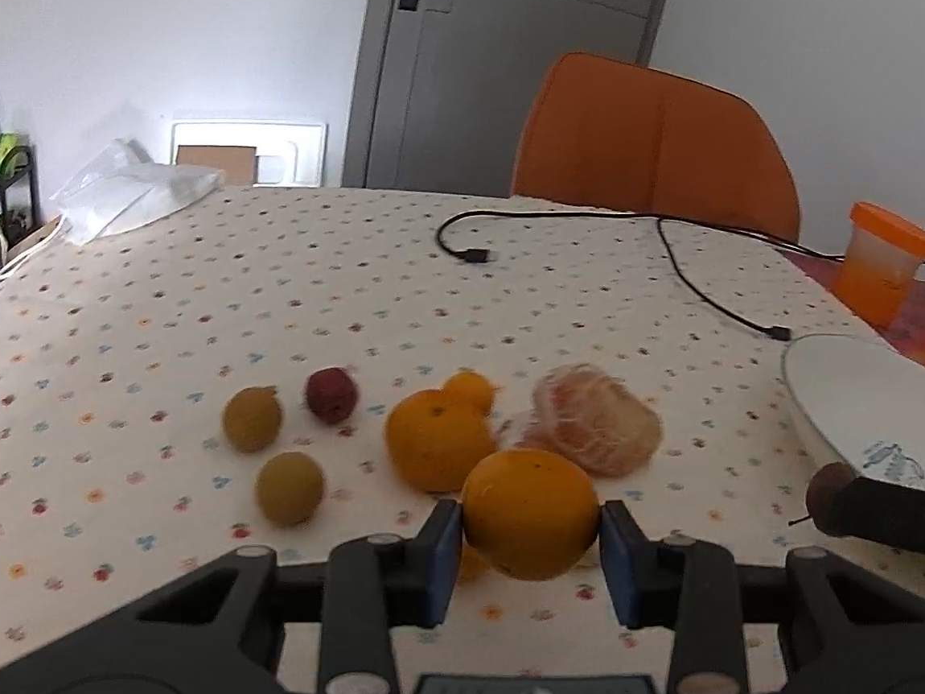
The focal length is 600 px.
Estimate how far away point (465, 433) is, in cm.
22.8
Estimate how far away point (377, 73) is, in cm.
149.2
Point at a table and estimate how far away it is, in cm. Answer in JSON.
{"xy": [140, 334], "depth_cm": 27.3}
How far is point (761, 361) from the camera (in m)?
0.40
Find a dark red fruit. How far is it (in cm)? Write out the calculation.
Position in the image: (330, 394)
Endpoints: (311, 374), (351, 415)
Span in the image = √((351 − 311)² + (415 − 374)²) = 57 px
Real span ≈ 2.5 cm
Depth = focal length × real span ÷ span in the image = 600 × 2.5 ÷ 57 = 26.3 cm
